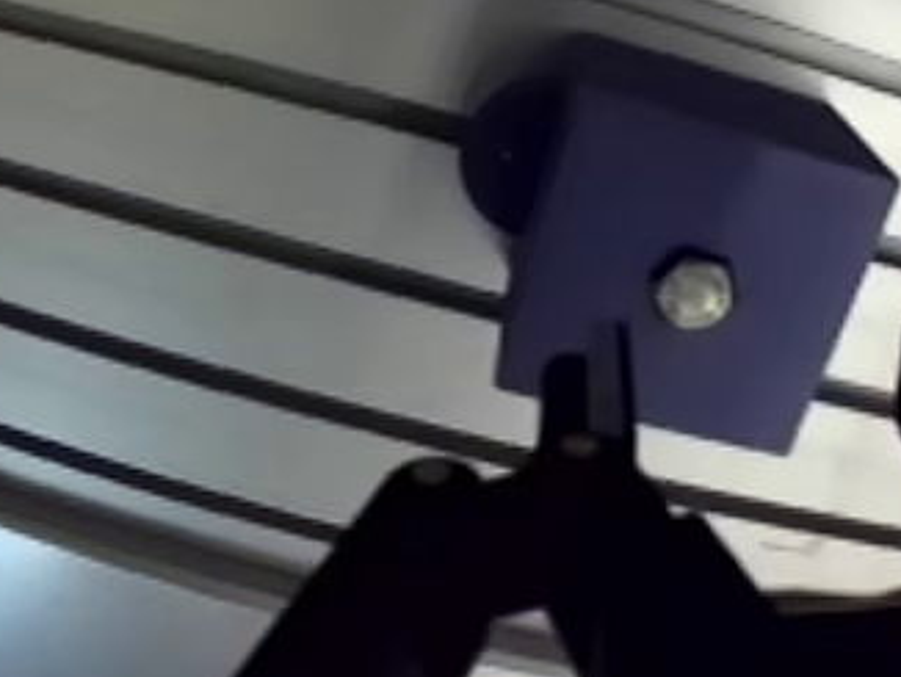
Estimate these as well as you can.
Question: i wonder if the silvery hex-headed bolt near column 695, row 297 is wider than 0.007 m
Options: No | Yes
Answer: Yes

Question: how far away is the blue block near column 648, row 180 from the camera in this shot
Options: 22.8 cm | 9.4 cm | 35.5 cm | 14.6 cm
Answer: 22.8 cm

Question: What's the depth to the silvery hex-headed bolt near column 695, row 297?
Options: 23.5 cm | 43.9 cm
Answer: 23.5 cm

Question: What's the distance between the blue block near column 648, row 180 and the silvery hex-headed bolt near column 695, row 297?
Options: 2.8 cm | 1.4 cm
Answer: 2.8 cm

